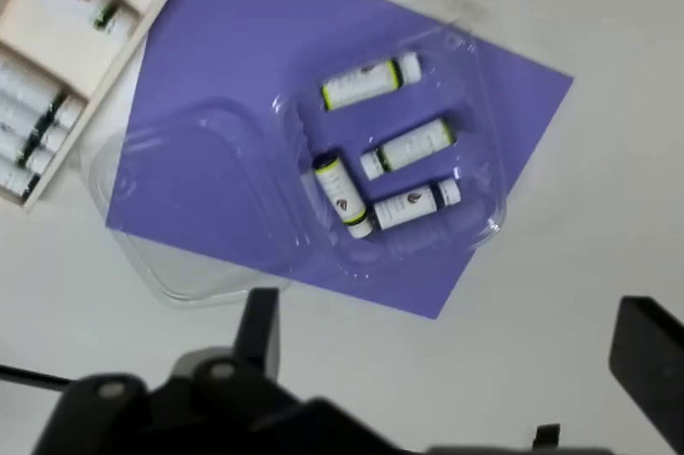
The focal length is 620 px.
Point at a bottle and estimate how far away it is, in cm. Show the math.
Position in the image: (426, 138)
Endpoints: (361, 168), (449, 129)
Size in pixels = √((449 - 361)² + (168 - 129)²) = 96 px
Real size ≈ 7.7 cm
Distance from the camera = focal length × real size / size in pixels = 620 × 7.7 / 96 = 49.7 cm
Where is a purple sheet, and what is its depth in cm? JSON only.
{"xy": [256, 7], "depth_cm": 46.3}
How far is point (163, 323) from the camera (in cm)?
60.3
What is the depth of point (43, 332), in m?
0.591
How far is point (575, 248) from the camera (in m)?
0.602
